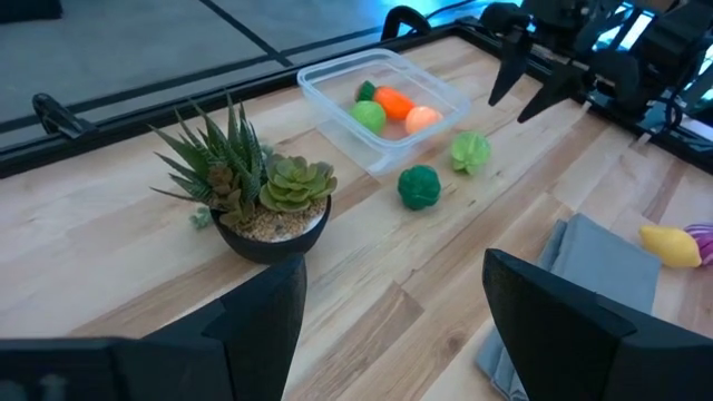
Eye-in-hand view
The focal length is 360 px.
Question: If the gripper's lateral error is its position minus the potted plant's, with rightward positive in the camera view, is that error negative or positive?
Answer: positive

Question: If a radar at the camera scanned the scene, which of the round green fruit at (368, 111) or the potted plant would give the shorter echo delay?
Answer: the potted plant

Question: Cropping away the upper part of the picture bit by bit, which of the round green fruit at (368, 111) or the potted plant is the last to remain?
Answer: the potted plant

